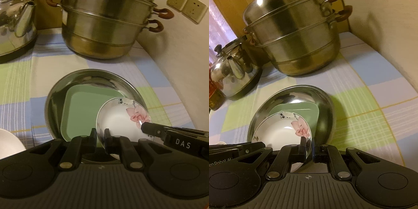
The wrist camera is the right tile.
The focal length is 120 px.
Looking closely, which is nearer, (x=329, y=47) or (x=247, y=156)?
(x=247, y=156)

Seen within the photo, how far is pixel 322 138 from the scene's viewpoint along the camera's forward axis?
0.206 m

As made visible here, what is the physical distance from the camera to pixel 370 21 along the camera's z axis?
30.2 centimetres

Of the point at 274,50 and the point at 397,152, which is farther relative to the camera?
the point at 274,50

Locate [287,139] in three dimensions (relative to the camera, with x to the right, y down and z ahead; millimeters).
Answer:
(-38, 51, 168)

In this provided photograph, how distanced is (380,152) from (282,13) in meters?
0.353

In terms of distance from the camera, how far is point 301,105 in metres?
0.287

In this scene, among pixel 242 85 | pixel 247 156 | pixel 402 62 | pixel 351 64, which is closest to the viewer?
pixel 247 156

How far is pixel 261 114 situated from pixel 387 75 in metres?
0.353

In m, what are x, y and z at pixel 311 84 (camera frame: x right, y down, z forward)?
(-0.006, -0.058, 0.344)

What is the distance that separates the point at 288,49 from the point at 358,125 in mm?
253

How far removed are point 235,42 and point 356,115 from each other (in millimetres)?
479

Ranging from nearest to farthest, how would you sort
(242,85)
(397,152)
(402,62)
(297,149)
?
(297,149)
(397,152)
(402,62)
(242,85)

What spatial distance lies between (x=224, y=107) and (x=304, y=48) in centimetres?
46.9

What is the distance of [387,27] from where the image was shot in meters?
0.241

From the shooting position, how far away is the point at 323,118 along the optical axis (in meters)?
0.232

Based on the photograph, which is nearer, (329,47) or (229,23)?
(329,47)

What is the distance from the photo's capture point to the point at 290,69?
352mm

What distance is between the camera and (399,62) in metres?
0.260

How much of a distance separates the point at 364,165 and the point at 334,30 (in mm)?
346

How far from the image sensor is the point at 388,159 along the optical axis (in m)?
0.164

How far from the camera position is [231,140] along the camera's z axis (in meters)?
0.321

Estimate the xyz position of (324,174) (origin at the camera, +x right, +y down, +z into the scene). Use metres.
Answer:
(0.006, 0.037, 0.055)
